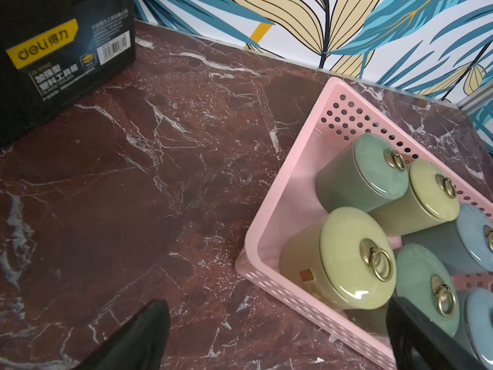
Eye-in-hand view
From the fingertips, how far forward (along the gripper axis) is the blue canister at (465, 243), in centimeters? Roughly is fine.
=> 15 centimeters.
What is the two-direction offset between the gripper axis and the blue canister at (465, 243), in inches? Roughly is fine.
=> The gripper should go 9 inches to the right and 4 inches down.
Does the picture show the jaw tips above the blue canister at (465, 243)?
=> No.
